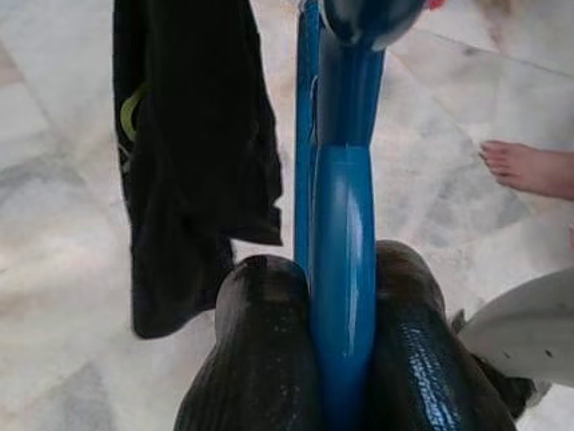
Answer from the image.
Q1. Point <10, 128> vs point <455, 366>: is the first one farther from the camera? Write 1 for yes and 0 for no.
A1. 1

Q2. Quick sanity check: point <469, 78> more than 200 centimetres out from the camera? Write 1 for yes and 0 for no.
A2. 0

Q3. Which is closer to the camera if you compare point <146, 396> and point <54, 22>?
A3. point <146, 396>

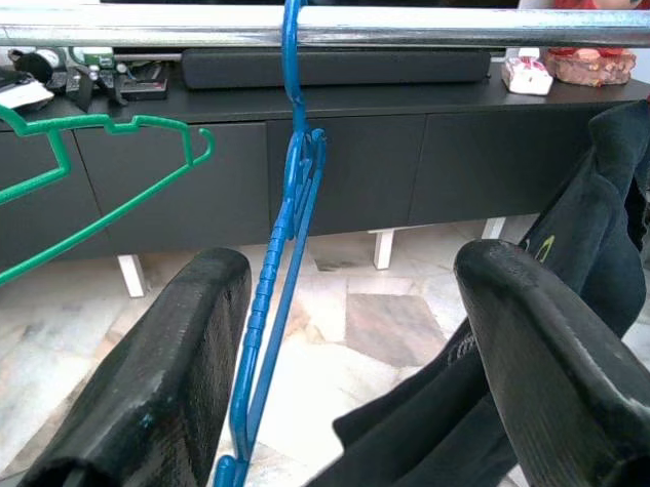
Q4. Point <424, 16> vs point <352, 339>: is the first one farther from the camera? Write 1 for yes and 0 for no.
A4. 0

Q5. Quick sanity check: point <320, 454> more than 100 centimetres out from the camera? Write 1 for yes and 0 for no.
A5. 0

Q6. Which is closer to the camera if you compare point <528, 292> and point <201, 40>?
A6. point <528, 292>

